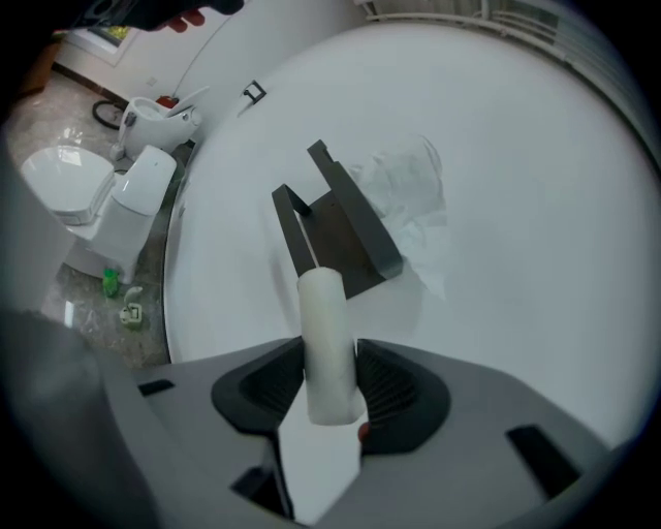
Q1. Give me the range from the camera to the spot at pixel <312, 288>. (in cm) No need to be exact. Don't use digits.
A1. twelve centimetres

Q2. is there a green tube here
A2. no

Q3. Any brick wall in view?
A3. no

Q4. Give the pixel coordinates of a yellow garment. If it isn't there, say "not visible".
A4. not visible

Q5. What's the depth to the holder at <341, 222>? (in cm) No need to be exact. Don't use digits. If it isn't there, say "not visible".
A5. twenty-two centimetres

